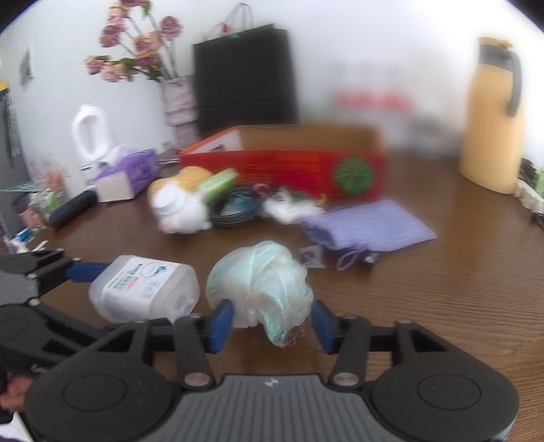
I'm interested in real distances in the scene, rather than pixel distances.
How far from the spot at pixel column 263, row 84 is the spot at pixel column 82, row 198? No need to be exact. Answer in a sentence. The vector from the spot at pixel column 82, row 198 to the spot at pixel column 263, row 84 has a length of 49 centimeters.
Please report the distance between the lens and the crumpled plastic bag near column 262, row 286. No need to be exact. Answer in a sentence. The range from the camera to the crumpled plastic bag near column 262, row 286 is 13 centimeters.
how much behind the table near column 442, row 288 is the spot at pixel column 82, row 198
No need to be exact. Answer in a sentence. The distance from the camera to the spot at pixel column 82, row 198 exceeds that to the table near column 442, row 288 by 26 centimeters.
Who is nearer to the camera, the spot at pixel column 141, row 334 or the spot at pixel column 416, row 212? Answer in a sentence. Between the spot at pixel column 141, row 334 and the spot at pixel column 416, row 212, the one more in the foreground is the spot at pixel column 141, row 334.
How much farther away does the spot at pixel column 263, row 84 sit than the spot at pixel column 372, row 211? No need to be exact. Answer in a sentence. Along the viewing axis, the spot at pixel column 263, row 84 lies beyond the spot at pixel column 372, row 211 by 21 centimeters.
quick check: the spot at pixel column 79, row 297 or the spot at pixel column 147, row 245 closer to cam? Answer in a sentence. Comparing the spot at pixel column 79, row 297 and the spot at pixel column 147, row 245, the smaller distance from the camera belongs to the spot at pixel column 79, row 297.
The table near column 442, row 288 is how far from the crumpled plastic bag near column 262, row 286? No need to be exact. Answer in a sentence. The table near column 442, row 288 lies at a distance from the crumpled plastic bag near column 262, row 286 of about 17 centimeters.
